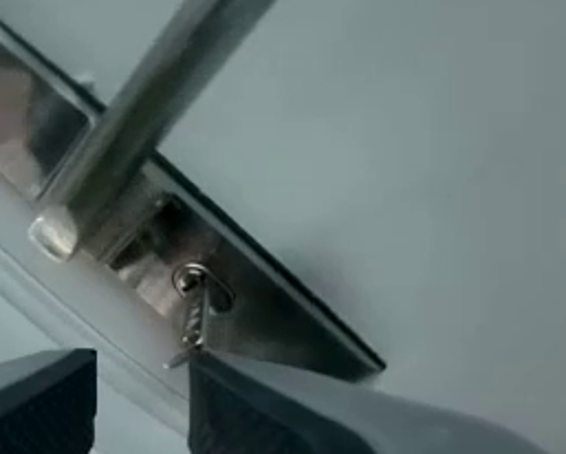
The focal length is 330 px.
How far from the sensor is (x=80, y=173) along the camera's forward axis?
0.290 ft

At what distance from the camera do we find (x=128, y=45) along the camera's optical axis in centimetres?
12.7

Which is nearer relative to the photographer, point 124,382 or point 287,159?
point 287,159

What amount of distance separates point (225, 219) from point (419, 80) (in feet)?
0.367

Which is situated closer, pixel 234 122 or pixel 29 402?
pixel 29 402

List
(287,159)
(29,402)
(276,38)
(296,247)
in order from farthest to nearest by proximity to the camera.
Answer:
(296,247) → (287,159) → (276,38) → (29,402)

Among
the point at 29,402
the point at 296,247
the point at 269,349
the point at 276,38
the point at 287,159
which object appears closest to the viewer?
the point at 29,402

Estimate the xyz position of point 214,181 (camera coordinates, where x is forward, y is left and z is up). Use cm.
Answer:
(15.9, 3.2, 2.2)

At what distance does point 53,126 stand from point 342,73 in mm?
139

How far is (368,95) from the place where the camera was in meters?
0.151

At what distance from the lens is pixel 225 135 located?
0.494 ft

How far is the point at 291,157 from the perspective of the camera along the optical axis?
159 millimetres

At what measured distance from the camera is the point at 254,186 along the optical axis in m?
0.163

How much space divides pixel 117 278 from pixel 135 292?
0.014 m

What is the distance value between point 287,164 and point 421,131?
0.213 ft

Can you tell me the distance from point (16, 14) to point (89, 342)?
21.5cm

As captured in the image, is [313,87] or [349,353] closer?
[313,87]

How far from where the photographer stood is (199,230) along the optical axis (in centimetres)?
16.1

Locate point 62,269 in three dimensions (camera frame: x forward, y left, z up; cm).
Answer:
(17.6, 13.2, -3.1)

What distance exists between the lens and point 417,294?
201 millimetres

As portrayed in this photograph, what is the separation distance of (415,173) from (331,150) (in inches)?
1.71

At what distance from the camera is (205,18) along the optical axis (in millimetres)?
73

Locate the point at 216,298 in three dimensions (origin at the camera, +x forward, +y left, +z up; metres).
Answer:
(0.180, 0.034, -0.039)
